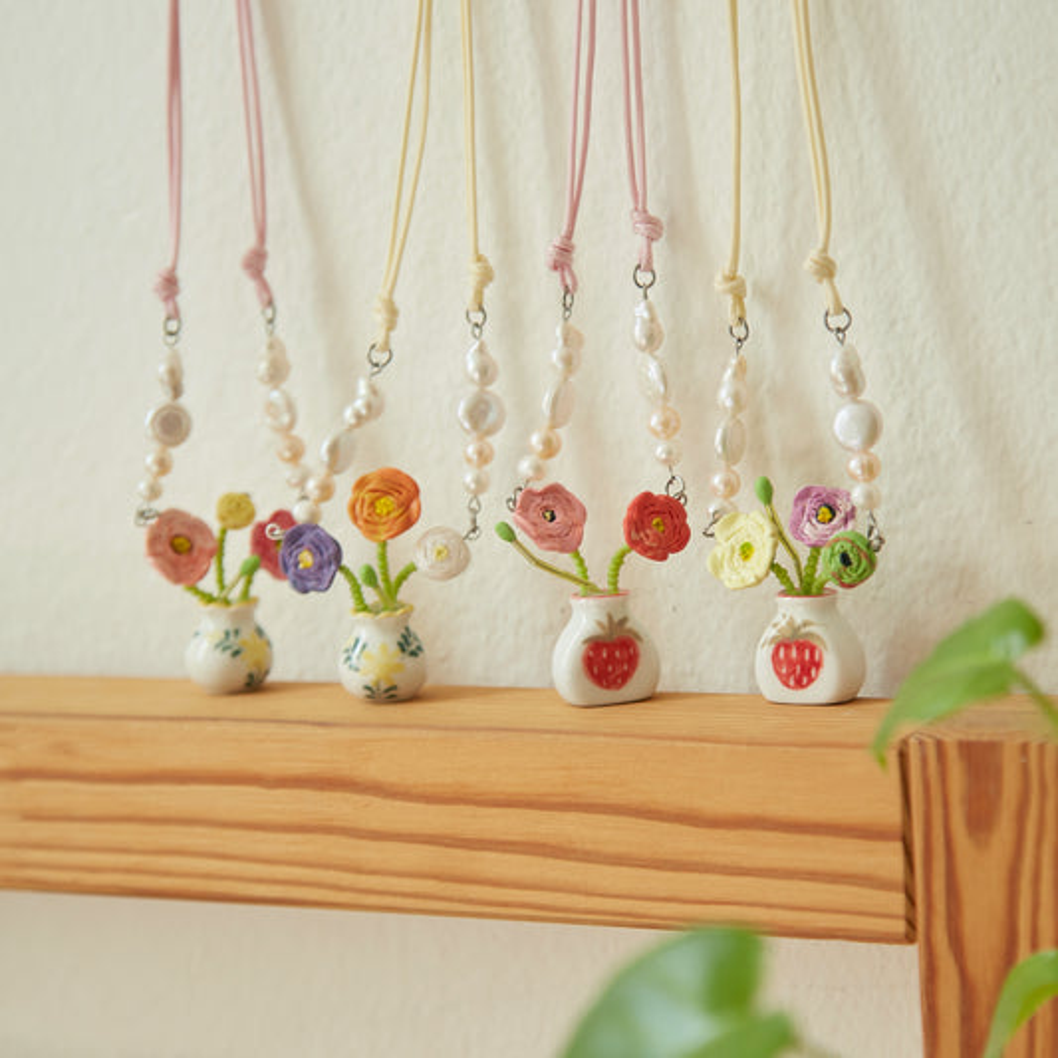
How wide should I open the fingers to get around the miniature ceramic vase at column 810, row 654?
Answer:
2.1 cm
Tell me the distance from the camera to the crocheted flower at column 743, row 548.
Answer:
36.4 cm
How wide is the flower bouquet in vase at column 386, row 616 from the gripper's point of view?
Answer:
3.7 cm
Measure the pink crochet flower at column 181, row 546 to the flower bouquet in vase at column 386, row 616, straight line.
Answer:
5.3 cm
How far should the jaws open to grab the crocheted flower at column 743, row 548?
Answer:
1.3 cm
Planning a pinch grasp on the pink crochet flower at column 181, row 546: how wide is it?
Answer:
1.5 cm
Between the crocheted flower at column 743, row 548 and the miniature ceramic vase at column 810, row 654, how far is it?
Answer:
2.5 cm
